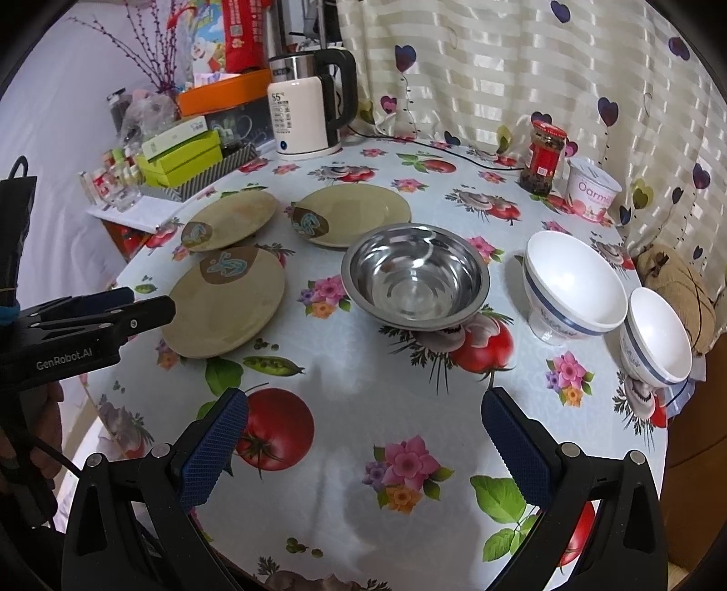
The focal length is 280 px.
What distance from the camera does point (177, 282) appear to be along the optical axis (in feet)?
0.918

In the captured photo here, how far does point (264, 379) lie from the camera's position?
0.714 feet

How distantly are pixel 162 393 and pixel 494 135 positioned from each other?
0.722 m

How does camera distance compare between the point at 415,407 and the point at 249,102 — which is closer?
the point at 415,407

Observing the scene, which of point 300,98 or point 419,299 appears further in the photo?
point 300,98

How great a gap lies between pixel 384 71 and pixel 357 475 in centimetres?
71.8

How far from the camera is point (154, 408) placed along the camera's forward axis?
0.646 feet

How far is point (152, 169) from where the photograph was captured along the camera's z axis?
1.458 feet

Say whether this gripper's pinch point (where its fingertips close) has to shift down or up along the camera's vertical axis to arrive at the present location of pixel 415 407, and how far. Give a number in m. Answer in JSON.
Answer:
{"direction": "down", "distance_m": 0.037}

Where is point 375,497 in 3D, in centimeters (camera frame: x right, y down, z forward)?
(0.9, 12.7, 15.8)

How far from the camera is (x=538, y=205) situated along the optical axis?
386mm

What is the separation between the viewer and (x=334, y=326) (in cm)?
24.8

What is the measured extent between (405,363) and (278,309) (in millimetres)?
131

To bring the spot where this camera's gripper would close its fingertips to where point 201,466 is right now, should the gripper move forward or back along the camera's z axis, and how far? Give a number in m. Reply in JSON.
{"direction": "back", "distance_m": 0.064}

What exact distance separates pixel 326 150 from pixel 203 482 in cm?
58.7

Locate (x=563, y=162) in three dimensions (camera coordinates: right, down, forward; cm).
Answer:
(44.3, -32.4, 43.4)

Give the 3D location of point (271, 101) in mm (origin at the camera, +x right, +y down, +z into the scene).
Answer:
(-184, -417, 425)

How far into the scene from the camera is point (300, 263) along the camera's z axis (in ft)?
0.993

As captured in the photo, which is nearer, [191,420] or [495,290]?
[191,420]

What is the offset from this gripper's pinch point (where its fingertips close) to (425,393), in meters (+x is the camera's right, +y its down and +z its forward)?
(0.047, 0.028, 0.076)

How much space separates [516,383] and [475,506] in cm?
10.5

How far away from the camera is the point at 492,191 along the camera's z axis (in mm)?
405

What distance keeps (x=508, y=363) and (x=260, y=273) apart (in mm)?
260

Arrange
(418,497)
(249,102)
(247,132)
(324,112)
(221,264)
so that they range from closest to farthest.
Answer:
1. (418,497)
2. (221,264)
3. (324,112)
4. (249,102)
5. (247,132)

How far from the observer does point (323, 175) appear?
44.7 cm

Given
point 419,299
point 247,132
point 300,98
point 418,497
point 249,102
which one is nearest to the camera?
point 418,497

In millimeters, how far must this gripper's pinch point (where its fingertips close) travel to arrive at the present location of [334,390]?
88
